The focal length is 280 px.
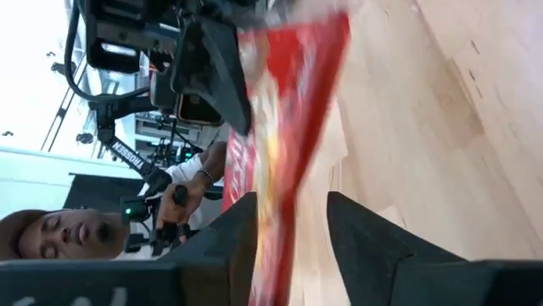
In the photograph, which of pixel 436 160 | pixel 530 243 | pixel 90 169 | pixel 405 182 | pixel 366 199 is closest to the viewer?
pixel 530 243

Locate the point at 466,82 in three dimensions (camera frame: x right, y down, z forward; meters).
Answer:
(0.148, -0.054, 0.205)

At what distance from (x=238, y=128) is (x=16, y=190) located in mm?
3791

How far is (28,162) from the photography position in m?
2.96

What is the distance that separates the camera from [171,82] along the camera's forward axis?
0.667ft

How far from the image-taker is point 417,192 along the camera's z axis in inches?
9.02

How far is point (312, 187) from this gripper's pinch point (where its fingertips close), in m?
0.28

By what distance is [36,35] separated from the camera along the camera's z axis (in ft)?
10.46

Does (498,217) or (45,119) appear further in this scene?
(45,119)

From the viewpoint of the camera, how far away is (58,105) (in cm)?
327.9

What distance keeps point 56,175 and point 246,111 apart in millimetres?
3719

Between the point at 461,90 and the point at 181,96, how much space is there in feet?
0.76

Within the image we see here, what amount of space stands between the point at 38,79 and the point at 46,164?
1.03 meters

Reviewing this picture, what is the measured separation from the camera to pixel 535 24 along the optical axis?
17.1 cm

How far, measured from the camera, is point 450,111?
0.700 feet

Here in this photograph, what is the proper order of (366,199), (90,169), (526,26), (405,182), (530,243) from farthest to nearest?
1. (90,169)
2. (366,199)
3. (405,182)
4. (526,26)
5. (530,243)

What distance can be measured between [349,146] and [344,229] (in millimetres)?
254

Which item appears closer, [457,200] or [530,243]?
[530,243]

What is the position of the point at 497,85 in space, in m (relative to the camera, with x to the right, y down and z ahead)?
(0.155, -0.047, 0.185)

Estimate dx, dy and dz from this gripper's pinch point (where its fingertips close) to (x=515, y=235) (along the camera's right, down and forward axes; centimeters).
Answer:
(13.5, 3.0, 5.3)

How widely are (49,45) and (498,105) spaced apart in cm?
434.5

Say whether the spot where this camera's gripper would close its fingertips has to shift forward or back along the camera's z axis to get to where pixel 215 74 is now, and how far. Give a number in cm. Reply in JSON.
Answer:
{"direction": "forward", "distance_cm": 7.0}

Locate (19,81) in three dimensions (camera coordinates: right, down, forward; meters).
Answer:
(-2.839, -0.831, 3.094)

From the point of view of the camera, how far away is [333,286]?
11.99 inches

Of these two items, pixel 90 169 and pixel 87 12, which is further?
pixel 90 169

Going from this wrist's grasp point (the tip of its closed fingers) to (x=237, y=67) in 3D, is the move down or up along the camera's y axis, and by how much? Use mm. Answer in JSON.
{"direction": "up", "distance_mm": 73}

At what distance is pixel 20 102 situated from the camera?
3.09 meters
